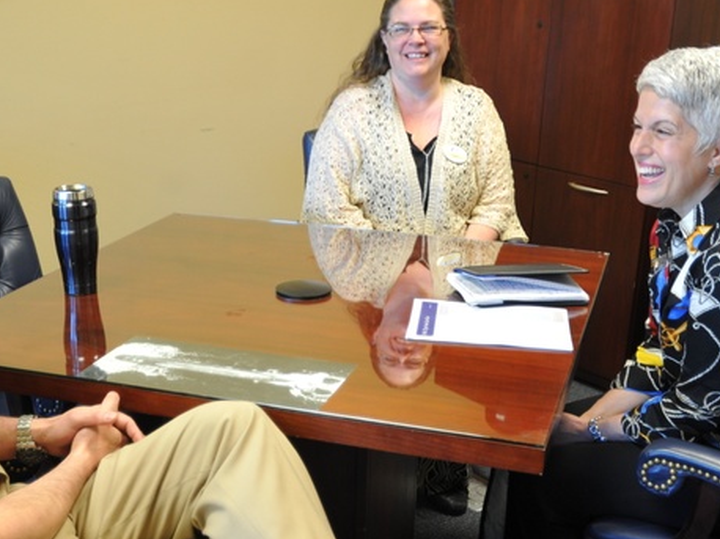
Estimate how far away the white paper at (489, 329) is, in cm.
175.1
